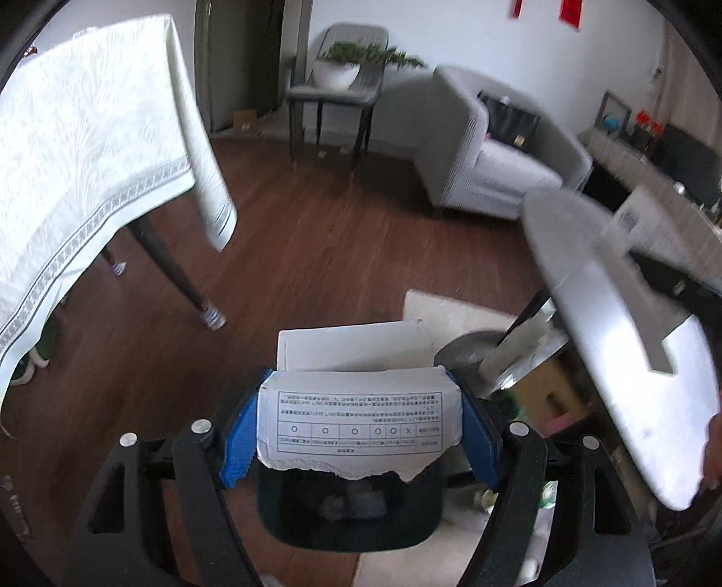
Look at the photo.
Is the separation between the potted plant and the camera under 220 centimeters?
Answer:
Yes
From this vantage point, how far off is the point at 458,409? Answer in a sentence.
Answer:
By my estimate, the point at 458,409 is 8.7 centimeters from the camera.
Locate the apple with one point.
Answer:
I can't see the apple here.
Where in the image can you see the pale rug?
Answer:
451,312
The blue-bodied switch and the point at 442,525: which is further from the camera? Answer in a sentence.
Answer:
No blue-bodied switch in view, so I can't say.
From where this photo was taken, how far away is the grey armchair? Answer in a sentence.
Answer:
The photo places the grey armchair at a depth of 82.7 centimeters.
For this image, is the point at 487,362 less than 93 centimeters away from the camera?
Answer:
Yes
